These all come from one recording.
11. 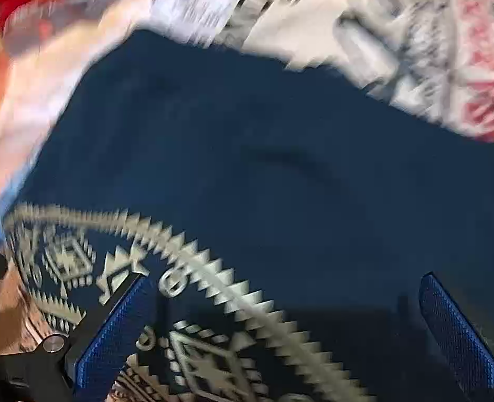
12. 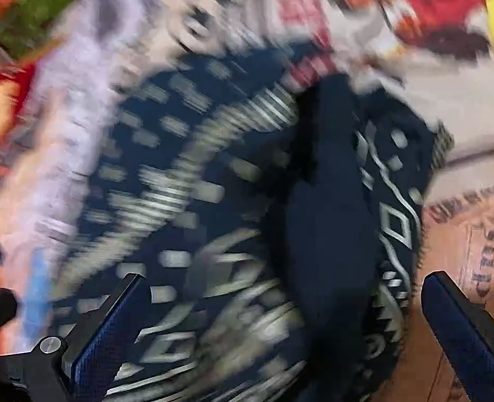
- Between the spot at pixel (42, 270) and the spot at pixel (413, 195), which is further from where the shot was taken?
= spot at pixel (42, 270)
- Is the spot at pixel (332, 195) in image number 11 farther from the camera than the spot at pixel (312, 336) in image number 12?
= Yes
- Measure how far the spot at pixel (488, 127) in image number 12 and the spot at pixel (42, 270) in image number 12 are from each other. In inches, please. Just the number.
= 20.0
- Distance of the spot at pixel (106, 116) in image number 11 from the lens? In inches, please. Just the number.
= 8.6
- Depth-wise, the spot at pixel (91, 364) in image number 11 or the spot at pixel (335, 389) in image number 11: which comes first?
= spot at pixel (91, 364) in image number 11
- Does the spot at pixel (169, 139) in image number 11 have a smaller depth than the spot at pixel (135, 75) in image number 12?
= Yes
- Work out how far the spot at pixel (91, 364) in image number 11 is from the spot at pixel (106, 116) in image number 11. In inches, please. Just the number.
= 7.6
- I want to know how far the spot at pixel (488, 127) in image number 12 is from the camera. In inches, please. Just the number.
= 6.1
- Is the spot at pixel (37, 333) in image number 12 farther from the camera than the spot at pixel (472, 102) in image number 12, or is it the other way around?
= spot at pixel (37, 333) in image number 12
